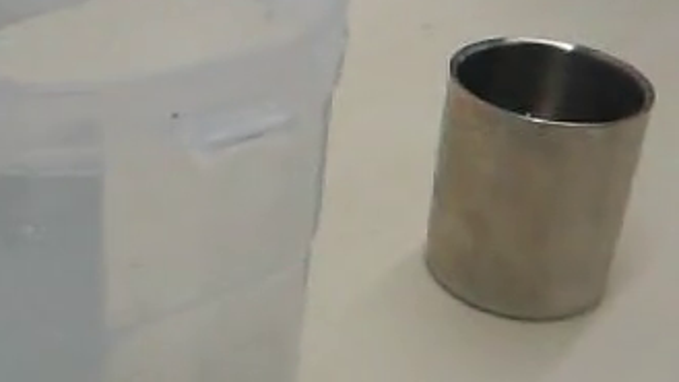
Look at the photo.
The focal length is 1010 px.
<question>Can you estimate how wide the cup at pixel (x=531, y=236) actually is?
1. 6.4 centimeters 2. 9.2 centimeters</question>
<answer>1. 6.4 centimeters</answer>
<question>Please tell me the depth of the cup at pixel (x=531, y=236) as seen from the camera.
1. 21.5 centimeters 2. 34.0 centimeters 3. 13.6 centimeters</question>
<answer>2. 34.0 centimeters</answer>
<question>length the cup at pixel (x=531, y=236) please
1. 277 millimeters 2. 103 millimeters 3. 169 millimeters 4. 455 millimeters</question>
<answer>2. 103 millimeters</answer>
